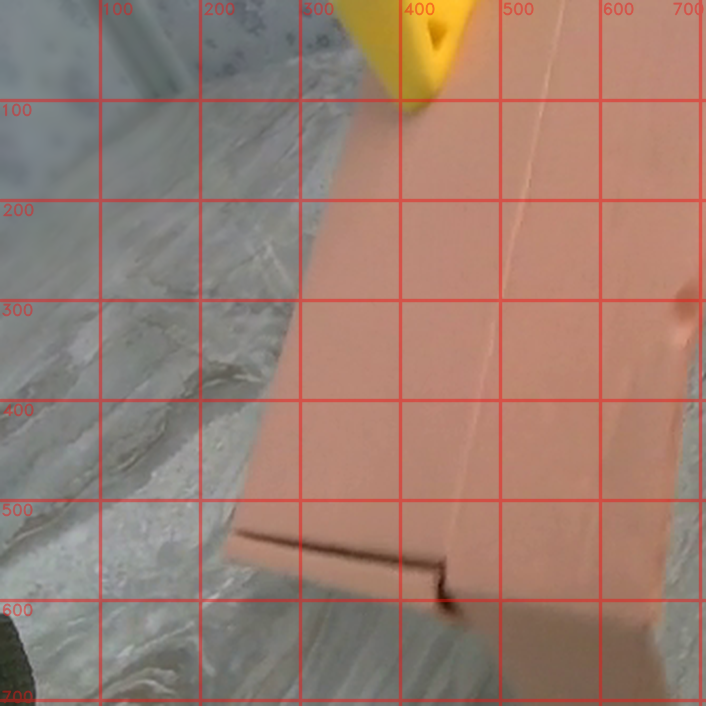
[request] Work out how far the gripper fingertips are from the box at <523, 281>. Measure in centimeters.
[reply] 6.4 centimetres away.
